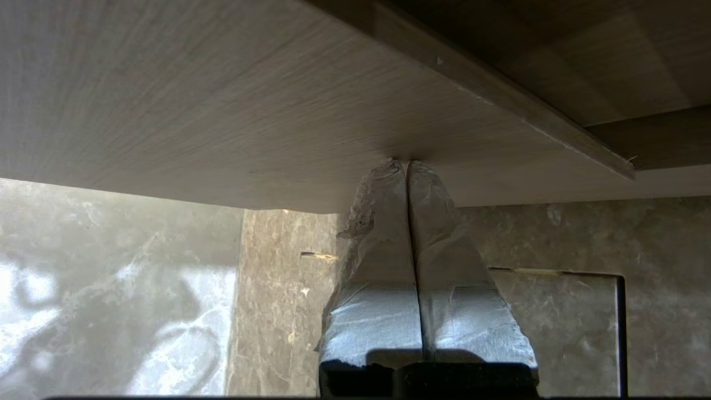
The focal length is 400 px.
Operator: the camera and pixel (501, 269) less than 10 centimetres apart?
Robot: nope
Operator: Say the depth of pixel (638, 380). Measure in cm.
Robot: 19.7 centimetres
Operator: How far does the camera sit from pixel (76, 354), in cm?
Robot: 38.1 centimetres
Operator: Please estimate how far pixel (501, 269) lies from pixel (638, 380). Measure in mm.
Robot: 89 millimetres
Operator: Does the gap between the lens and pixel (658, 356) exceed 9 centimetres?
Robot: yep
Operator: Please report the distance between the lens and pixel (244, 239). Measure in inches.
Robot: 19.0 inches
